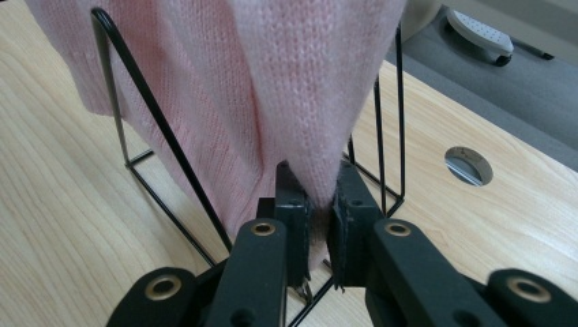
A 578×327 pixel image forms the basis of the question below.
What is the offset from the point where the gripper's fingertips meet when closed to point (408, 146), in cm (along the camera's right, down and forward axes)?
(11.7, -2.4, 19.8)

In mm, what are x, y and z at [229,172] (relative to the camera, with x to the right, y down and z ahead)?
(-29, 5, 148)

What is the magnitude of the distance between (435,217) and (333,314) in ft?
0.420

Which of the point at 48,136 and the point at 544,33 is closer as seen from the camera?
the point at 48,136

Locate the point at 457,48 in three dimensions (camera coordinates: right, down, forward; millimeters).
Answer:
(894, -608, 1558)

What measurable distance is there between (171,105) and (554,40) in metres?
1.313

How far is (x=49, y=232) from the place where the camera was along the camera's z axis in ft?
0.716

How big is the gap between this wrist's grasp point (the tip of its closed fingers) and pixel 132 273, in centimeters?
16.9

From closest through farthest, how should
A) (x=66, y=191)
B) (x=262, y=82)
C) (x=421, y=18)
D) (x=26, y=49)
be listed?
(x=262, y=82) → (x=66, y=191) → (x=26, y=49) → (x=421, y=18)

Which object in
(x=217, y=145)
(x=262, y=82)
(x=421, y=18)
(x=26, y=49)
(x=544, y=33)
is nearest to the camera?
(x=262, y=82)

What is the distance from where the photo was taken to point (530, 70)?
59.52 inches

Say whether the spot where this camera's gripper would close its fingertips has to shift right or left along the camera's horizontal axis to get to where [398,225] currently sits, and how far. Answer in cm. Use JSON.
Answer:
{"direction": "right", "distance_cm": 1.8}

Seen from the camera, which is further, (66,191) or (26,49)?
(26,49)

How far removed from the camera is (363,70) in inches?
2.97

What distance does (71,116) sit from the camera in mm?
283

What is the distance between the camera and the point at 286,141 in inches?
3.19

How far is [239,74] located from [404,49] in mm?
1625

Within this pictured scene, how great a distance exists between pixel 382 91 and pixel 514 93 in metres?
1.416

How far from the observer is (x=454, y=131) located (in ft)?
1.088

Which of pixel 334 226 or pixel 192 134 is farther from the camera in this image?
pixel 192 134

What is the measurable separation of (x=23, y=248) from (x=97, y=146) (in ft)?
0.317

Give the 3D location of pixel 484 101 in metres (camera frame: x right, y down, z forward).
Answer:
(0.880, -0.277, 1.320)

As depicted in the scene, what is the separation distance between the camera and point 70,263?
0.208 meters

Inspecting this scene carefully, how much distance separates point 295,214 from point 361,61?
4.3cm

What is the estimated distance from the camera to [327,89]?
7.2cm

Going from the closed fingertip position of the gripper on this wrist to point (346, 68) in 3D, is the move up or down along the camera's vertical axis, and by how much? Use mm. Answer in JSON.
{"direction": "up", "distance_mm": 30}

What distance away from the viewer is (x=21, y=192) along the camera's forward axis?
0.767 ft
